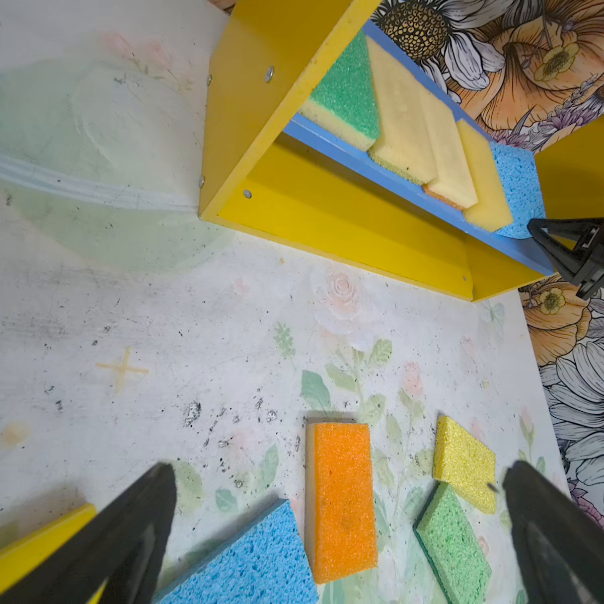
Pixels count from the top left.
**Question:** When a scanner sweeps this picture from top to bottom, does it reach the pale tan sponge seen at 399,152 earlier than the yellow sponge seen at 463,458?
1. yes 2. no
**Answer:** 1.

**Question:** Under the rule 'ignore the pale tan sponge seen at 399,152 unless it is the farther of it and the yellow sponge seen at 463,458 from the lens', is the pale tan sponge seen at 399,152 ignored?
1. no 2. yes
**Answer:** 2.

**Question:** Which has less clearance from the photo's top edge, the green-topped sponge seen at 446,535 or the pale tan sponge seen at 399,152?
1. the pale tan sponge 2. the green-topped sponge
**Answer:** 1.

